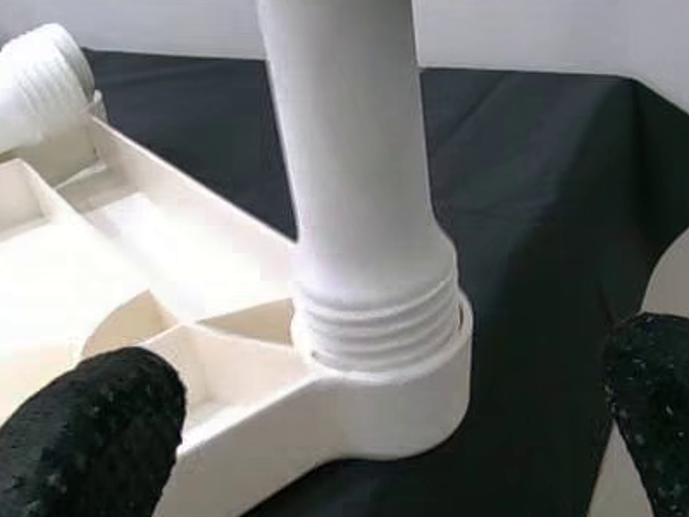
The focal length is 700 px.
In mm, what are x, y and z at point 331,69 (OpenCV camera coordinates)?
(-3, -48, 185)

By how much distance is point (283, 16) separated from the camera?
182 millimetres

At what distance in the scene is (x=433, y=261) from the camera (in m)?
0.221

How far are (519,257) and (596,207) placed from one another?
0.112 meters

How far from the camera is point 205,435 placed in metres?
0.205

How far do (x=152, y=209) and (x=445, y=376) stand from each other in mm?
262

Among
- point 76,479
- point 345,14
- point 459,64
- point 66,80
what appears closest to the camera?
point 76,479

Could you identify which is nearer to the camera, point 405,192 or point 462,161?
point 405,192

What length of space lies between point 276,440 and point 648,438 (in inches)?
5.93

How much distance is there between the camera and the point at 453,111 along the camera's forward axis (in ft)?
1.665

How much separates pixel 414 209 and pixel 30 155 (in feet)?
1.090

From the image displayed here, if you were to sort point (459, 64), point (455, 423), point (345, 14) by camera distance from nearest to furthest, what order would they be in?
1. point (345, 14)
2. point (455, 423)
3. point (459, 64)

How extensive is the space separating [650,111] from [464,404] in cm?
33.9

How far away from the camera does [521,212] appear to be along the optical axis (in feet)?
1.249

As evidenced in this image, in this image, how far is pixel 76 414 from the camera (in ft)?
0.248

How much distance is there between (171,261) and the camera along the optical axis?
1.249 feet

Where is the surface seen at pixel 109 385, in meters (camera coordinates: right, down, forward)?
(-0.028, 0.015, 0.083)

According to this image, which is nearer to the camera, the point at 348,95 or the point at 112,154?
the point at 348,95

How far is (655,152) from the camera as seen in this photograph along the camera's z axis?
50.7 centimetres

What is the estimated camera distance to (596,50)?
503mm

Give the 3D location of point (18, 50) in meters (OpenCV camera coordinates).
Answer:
(-0.198, -0.125, 0.436)

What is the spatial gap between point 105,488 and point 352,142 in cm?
13.6
